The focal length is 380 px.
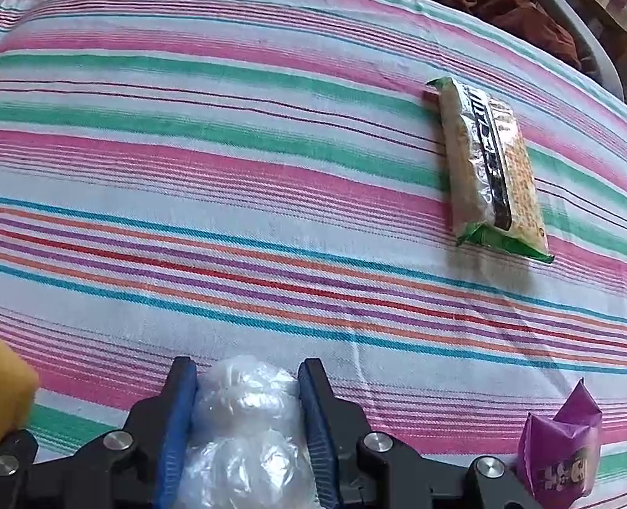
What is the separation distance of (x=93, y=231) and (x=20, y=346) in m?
0.054

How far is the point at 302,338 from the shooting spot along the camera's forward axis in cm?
13.2

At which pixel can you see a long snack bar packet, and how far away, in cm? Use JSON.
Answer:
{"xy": [493, 170], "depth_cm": 16.2}

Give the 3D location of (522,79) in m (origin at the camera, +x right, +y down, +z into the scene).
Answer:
(0.169, -0.135, 0.243)

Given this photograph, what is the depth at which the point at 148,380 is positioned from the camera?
11.3cm

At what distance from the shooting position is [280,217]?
0.150 metres

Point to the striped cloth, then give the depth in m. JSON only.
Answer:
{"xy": [154, 146], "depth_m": 0.152}

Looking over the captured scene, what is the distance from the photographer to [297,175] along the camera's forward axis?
159 millimetres

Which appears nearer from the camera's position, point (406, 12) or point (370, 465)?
point (370, 465)

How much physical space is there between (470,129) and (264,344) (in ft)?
0.459

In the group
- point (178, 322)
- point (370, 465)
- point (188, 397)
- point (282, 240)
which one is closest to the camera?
point (370, 465)

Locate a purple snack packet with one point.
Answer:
(558, 455)

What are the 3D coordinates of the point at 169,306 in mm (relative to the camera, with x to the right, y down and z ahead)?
(-50, 18, 125)

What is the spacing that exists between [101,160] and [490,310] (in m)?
0.182

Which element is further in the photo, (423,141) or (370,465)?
(423,141)

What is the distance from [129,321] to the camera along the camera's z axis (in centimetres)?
12.0

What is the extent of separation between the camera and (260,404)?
0.322ft

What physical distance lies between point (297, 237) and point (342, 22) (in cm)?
16.8

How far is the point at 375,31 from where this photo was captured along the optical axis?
0.729 ft

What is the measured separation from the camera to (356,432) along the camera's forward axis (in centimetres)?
8.4
